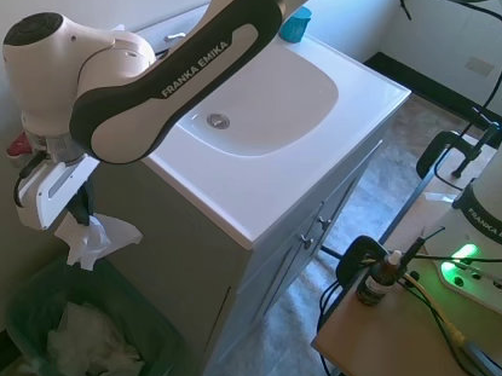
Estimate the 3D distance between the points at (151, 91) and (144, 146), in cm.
6.6
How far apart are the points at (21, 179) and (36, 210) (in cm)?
4.9
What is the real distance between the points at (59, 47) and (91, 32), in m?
0.047
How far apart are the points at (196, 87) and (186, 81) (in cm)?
1.4
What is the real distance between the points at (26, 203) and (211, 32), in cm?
32.8
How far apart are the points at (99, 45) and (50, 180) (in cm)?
19.1
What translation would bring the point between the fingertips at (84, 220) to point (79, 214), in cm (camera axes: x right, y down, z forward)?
-0.1, -1.5, -3.0
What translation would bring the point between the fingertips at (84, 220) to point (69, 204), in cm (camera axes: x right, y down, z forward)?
-1.3, -3.2, -4.4
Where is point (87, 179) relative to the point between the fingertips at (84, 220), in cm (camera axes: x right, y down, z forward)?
1.5, -7.1, -4.6
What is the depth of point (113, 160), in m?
0.513
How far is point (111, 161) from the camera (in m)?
0.515
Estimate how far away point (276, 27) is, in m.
0.474
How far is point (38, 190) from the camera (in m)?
0.598
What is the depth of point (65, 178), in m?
0.651
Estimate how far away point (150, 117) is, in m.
0.492
